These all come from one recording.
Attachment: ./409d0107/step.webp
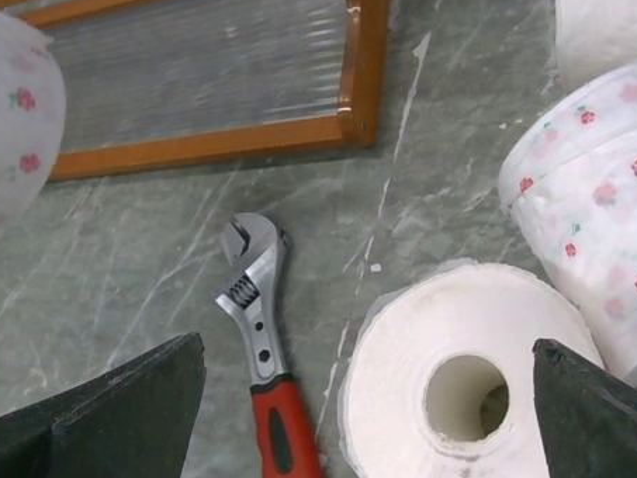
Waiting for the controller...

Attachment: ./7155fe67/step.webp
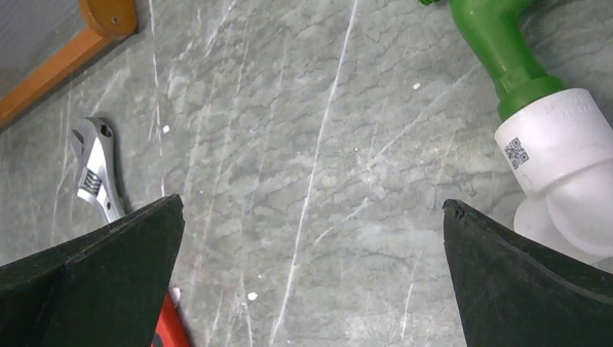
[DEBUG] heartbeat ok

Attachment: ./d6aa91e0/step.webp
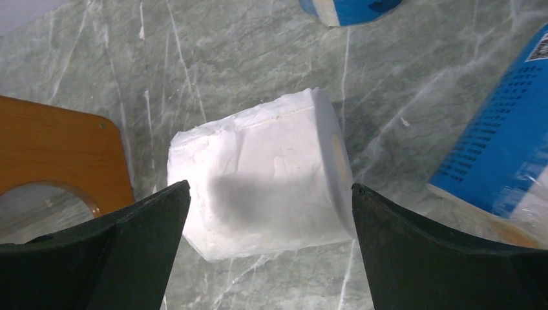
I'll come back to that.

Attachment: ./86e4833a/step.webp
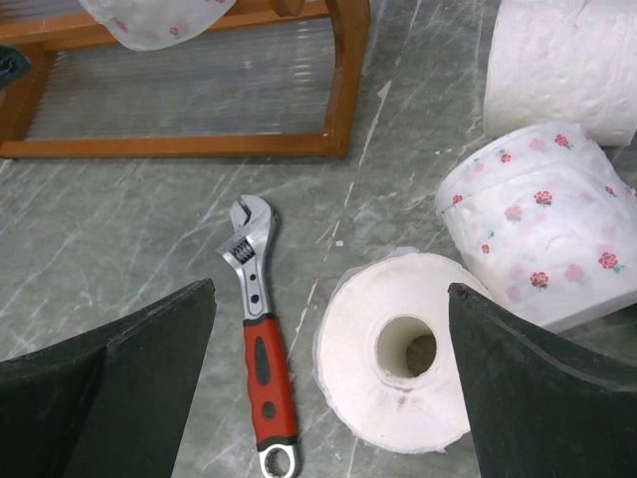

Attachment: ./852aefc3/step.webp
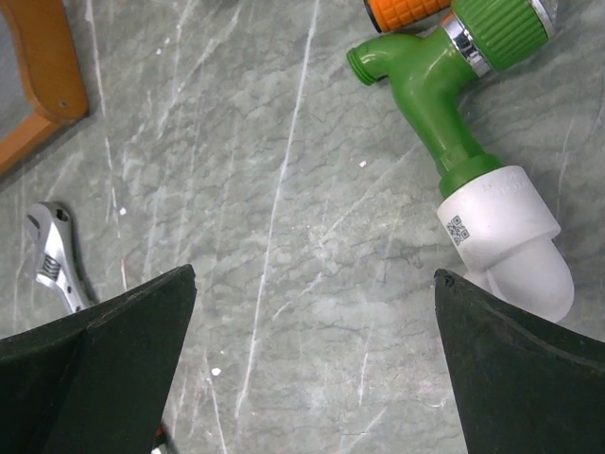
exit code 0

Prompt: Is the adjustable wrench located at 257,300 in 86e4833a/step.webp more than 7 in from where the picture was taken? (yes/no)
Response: yes

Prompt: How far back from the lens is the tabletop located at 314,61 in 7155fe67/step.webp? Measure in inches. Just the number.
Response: 10.4

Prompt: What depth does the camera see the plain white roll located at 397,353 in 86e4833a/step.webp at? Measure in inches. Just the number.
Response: 10.5

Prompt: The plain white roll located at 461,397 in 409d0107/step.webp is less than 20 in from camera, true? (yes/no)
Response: yes

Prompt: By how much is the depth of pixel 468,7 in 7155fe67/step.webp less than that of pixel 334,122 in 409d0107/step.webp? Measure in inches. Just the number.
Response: 9.1

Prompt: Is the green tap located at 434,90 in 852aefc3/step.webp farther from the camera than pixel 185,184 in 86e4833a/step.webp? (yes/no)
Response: no

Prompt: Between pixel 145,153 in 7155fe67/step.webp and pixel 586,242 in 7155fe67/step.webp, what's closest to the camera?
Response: pixel 586,242 in 7155fe67/step.webp

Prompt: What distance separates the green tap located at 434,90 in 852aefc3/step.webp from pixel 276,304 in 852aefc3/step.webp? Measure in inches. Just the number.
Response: 6.0

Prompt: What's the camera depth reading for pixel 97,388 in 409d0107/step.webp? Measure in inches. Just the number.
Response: 4.4

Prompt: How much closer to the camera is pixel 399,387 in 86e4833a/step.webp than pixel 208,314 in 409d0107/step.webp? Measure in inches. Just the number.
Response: 8.0

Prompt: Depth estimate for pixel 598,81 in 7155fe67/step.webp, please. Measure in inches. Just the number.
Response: 7.1

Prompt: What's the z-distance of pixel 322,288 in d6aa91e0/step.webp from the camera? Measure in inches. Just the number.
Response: 9.3

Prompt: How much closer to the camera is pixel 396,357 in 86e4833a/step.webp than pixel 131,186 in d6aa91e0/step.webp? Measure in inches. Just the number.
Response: 2.1

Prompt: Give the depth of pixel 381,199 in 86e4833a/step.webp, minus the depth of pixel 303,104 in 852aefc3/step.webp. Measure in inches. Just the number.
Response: 6.2

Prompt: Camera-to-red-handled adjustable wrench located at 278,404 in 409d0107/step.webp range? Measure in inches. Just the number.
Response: 14.8

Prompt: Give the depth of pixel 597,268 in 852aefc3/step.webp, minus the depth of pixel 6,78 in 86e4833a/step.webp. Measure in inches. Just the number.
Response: -2.9

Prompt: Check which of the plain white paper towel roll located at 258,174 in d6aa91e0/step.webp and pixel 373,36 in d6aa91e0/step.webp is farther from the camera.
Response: pixel 373,36 in d6aa91e0/step.webp

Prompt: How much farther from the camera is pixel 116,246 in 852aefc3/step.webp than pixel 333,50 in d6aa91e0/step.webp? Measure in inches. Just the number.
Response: 3.3

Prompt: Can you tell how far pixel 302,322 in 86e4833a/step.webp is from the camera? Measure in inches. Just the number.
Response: 15.1

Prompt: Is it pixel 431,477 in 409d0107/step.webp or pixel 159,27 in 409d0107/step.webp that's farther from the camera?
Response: pixel 159,27 in 409d0107/step.webp

